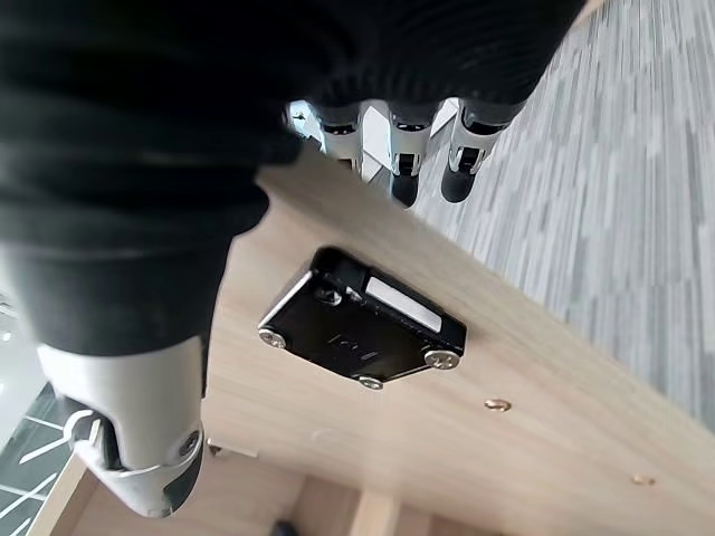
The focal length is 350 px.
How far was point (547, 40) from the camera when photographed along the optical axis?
64mm

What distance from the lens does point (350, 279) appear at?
0.084 meters

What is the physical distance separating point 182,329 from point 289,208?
0.113ft

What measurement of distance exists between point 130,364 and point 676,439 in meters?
0.170

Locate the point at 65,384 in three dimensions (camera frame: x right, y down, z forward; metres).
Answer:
(-0.051, 0.019, 0.065)

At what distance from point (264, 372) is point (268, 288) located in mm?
79

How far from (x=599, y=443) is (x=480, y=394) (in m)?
0.052

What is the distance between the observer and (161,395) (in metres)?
0.072

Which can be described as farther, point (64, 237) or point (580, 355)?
point (580, 355)

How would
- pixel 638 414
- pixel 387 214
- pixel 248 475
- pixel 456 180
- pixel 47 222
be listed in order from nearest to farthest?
pixel 47 222
pixel 387 214
pixel 638 414
pixel 456 180
pixel 248 475

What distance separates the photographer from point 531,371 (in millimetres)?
104

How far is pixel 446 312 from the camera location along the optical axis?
92mm

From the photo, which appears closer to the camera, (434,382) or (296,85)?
(296,85)

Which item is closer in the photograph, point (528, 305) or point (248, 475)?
point (528, 305)

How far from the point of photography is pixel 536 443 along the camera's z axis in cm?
15.0

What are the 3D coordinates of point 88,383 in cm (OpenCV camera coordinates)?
(-4.6, 1.8, 6.4)

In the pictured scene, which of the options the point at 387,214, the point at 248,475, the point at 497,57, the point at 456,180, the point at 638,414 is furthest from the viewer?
the point at 248,475

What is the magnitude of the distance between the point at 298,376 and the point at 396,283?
9.2cm

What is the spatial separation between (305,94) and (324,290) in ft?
0.137

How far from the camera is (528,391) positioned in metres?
0.114

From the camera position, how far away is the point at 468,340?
0.100 metres

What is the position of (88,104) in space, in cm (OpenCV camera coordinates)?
(-3.0, -2.2, 4.2)

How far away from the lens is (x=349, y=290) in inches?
3.28
